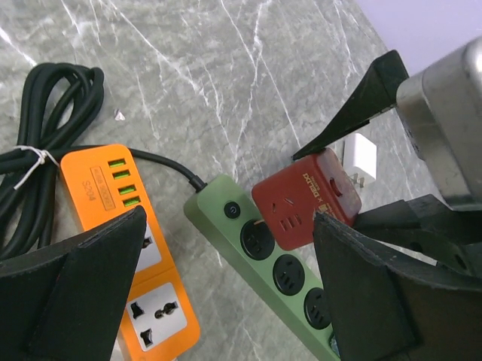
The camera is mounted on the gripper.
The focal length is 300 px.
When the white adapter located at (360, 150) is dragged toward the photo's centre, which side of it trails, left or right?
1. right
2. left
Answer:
1.
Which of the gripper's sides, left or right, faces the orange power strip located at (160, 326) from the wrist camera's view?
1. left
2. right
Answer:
1.
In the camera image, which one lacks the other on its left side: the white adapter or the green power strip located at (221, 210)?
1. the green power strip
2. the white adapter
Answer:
1.
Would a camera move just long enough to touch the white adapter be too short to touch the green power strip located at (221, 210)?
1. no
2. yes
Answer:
1.
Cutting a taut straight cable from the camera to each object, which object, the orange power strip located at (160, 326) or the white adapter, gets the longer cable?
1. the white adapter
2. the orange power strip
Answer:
1.
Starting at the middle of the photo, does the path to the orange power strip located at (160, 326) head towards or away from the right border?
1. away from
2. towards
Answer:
1.
